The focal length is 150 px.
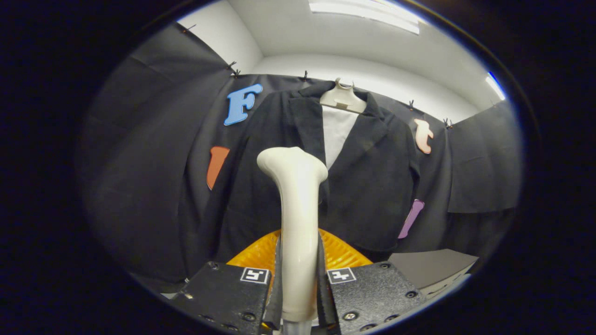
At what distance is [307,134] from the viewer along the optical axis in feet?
0.966

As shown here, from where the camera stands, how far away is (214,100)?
84.5 centimetres

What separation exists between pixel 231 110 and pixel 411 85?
1.745 m

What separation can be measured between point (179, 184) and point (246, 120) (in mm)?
621

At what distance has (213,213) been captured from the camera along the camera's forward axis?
25.8cm

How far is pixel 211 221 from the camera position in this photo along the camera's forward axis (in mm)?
252

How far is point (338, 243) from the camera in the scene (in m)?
0.109

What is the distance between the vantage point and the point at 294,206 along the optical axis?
120mm

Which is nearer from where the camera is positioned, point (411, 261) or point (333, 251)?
point (333, 251)

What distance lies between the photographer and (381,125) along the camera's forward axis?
0.305m

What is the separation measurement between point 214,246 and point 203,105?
3.257 ft

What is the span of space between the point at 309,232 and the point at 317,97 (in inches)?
14.79

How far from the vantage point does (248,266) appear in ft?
0.244

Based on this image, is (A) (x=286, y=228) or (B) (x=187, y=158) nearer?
(A) (x=286, y=228)

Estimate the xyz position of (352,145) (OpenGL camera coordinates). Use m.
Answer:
(0.096, 0.062, -0.276)

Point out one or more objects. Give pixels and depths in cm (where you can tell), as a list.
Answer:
- dark jacket [368, 186]: 26.9 cm
- pale hanger [343, 98]
- cream garment steamer [298, 223]: 11.1 cm
- white shirt [339, 132]: 31.0 cm

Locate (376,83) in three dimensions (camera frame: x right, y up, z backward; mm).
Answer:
(687, 948, -1046)

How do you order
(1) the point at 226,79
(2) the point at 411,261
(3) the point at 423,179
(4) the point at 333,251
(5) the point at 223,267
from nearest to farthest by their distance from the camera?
(5) the point at 223,267 → (4) the point at 333,251 → (2) the point at 411,261 → (3) the point at 423,179 → (1) the point at 226,79
